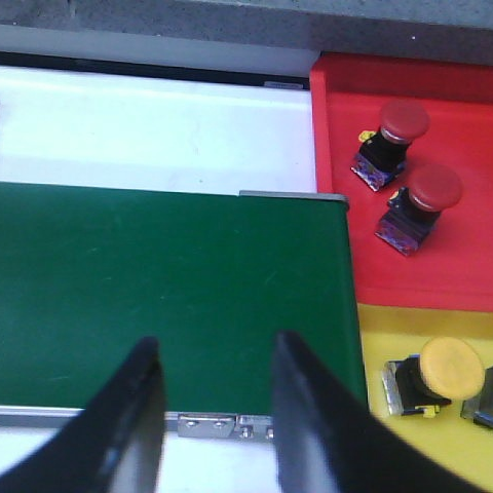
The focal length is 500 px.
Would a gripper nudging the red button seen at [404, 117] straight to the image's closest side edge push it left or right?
right

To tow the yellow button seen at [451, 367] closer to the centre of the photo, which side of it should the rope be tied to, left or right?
left

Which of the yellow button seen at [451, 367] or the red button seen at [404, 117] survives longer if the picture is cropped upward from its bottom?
the red button

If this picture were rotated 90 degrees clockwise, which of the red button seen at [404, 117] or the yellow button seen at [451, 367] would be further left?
the yellow button

